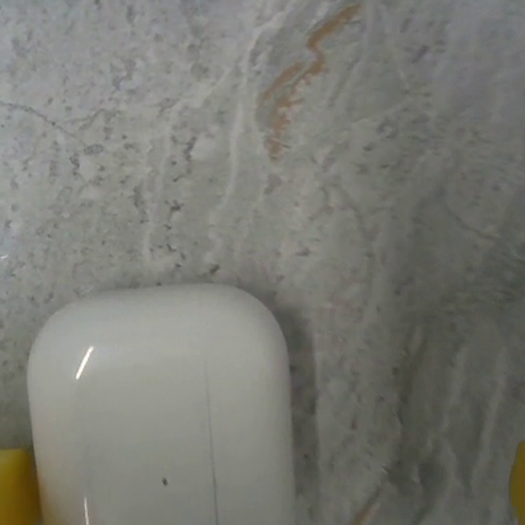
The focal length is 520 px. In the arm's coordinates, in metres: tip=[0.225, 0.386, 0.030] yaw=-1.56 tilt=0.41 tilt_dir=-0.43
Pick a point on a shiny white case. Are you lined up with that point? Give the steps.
Shiny white case: at (161, 445)
Where the gripper would land: (275, 469)
Offset right in the image: about -0.020 m
Offset up in the image: about 0.008 m
Image right, in the arm's axes = (cos(yaw), sin(yaw)) = (cos(-1.56), sin(-1.56)) = (0.011, -1.000)
Image up, in the arm's axes = (-sin(yaw), cos(yaw)) = (1.000, 0.011)
Move = offset right * image right + offset up * image up = -0.020 * (0.011, -1.000) + 0.008 * (1.000, 0.011) = (0.008, 0.020) m
Goal = tip + move = (0.225, 0.386) + (0.008, 0.020) = (0.233, 0.406) m
Length of the move = sqrt(0.008^2 + 0.020^2) = 0.022 m
Lined up (within 0.02 m)? 0.022 >= 0.02, so no
